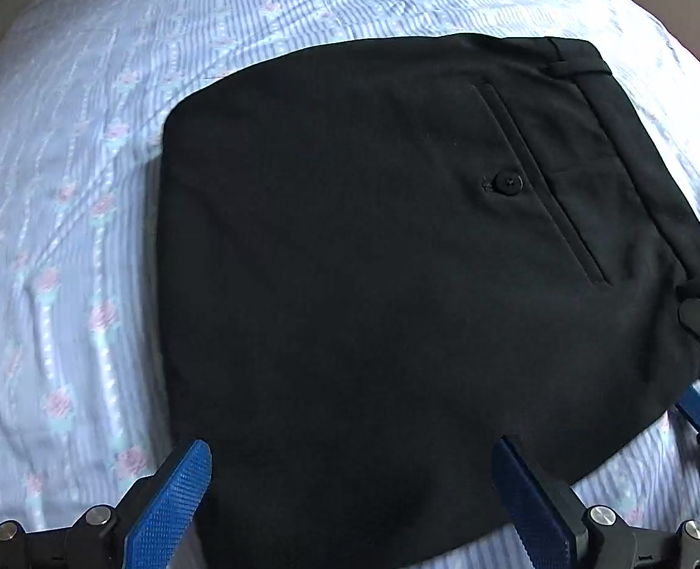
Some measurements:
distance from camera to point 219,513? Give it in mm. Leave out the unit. 117
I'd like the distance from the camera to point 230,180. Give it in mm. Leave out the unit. 179
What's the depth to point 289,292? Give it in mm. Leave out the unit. 154
